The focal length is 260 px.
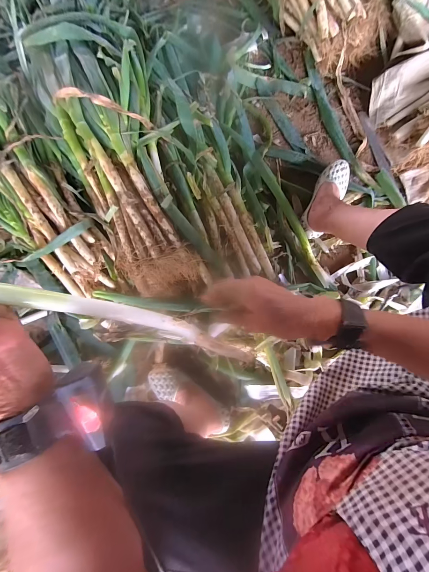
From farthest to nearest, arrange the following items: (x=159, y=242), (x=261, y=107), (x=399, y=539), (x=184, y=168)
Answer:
1. (x=261, y=107)
2. (x=184, y=168)
3. (x=159, y=242)
4. (x=399, y=539)

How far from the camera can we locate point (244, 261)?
0.722 meters

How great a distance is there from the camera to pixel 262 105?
86.0 centimetres

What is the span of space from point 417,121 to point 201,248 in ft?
2.392

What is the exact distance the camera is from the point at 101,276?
725mm

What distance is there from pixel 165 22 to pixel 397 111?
825 millimetres

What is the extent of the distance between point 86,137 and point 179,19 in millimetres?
607

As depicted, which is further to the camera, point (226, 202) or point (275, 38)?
point (275, 38)

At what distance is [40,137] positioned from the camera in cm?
75.8

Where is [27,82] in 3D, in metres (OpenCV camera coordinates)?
(-0.575, -0.625, 0.804)

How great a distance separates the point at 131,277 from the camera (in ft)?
2.293

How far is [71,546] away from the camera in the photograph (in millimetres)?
205

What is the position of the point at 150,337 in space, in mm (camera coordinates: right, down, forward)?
(-182, 146, 740)

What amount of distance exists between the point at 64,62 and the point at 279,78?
0.641 meters

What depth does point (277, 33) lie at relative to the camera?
2.965 ft

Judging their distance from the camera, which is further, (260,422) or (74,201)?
(74,201)

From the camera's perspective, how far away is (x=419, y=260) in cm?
44.7

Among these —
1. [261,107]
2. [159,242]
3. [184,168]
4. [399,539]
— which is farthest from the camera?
[261,107]

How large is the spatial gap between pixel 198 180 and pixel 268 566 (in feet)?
2.537

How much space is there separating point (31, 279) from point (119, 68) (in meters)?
0.654

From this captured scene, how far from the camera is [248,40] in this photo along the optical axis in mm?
857

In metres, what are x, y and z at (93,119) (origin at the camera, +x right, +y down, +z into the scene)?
(-0.319, -0.439, 0.690)

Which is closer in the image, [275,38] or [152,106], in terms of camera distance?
[152,106]
